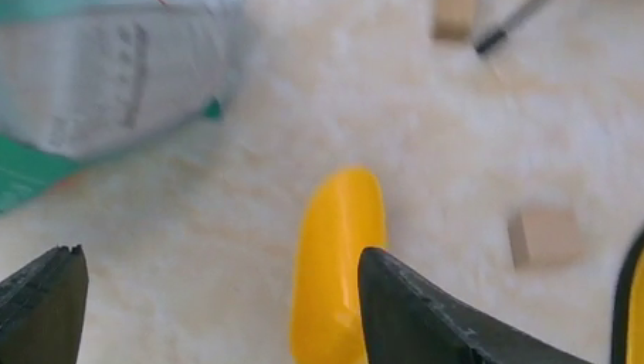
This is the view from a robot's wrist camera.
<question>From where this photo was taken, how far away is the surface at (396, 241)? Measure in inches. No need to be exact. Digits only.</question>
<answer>16</answer>
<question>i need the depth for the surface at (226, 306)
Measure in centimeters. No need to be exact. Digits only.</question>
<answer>39</answer>
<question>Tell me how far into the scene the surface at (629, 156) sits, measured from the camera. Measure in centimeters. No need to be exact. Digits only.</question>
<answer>42</answer>
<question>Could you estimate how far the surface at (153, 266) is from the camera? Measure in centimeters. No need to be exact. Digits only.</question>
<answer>39</answer>
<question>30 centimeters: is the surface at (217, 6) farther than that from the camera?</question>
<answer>yes</answer>
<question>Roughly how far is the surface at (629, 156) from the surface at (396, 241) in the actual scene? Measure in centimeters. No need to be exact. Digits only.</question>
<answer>16</answer>
